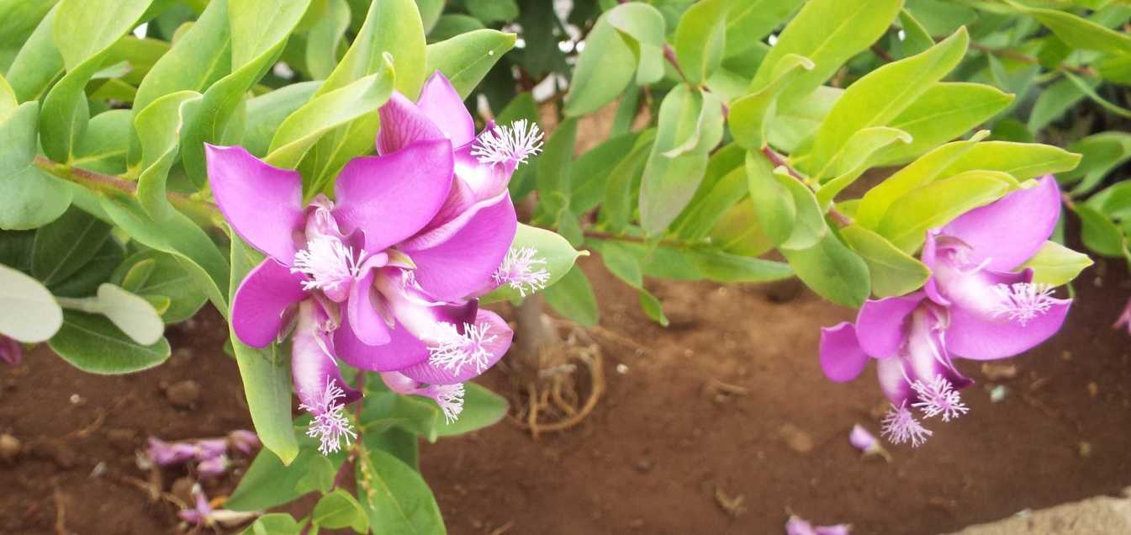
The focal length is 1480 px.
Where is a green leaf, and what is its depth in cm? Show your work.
Pixel: (264, 373)
Endpoints: (235, 235), (284, 463)
Span in pixels = sqrt((284 - 235)**2 + (463 - 235)**2) = 233 px
Actual span ~ 3.3 cm
Distance from the camera = focal length * actual span / span in pixels = 1480 * 3.3 / 233 = 21.0 cm
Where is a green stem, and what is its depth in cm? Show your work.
Pixel: (130, 189)
Endpoints: (35, 161), (220, 216)
Span in pixels = sqrt((220 - 35)**2 + (216 - 161)**2) = 193 px
Actual span ~ 3.0 cm
Distance from the camera = focal length * actual span / span in pixels = 1480 * 3.0 / 193 = 23.0 cm
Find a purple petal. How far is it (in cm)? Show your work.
Pixel: (393, 193)
Endpoints: (341, 225), (451, 156)
Span in pixels = sqrt((451 - 341)**2 + (225 - 156)**2) = 130 px
Actual span ~ 1.8 cm
Distance from the camera = focal length * actual span / span in pixels = 1480 * 1.8 / 130 = 20.5 cm
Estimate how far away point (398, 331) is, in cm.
21.0
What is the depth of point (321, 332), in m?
0.21
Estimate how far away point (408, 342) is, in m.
0.21
